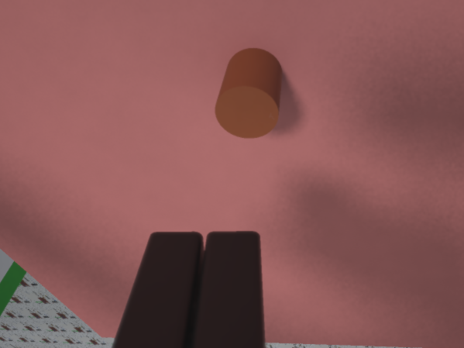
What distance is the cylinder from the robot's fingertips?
6 cm
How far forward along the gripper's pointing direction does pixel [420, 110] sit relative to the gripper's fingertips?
7 cm
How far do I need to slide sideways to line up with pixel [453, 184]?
10 cm to the right
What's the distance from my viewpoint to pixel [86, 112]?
16 cm
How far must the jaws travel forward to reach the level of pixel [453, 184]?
8 cm
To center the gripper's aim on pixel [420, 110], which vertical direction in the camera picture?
Up
